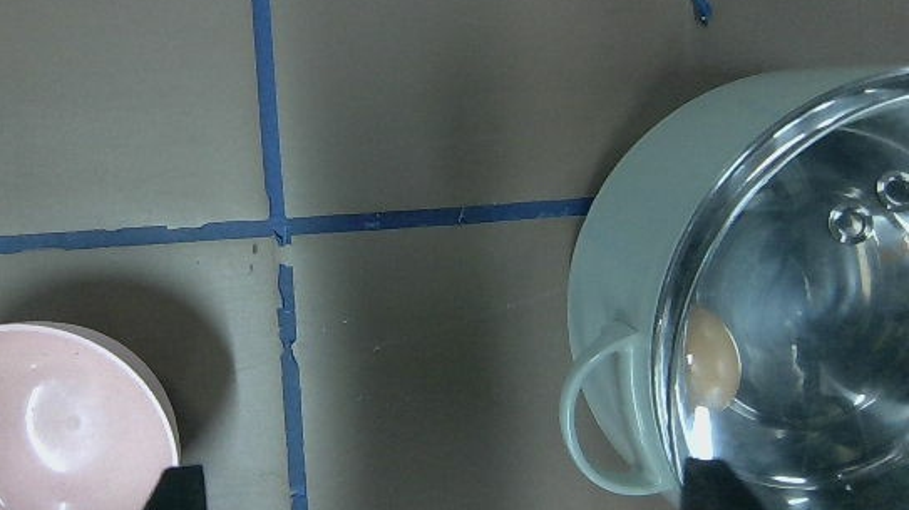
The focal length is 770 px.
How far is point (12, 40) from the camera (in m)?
0.425
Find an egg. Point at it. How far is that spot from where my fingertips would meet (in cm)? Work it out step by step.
Where the fingertips would meet: pixel (437, 482), depth ~ 16.0 cm
Egg: pixel (713, 360), depth ~ 39.5 cm
Ahead = object depth - fingertip depth = 39.5 - 16.0 = 23.5 cm
Right of the fingertips ~ 15.8 cm
Down from the fingertips ~ 2.3 cm
Total distance = sqrt(ahead**2 + right**2 + down**2) = sqrt(23.5**2 + 15.8**2 + 2.3**2) = 28.4 cm
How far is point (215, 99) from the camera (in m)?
0.432
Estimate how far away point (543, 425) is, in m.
0.457
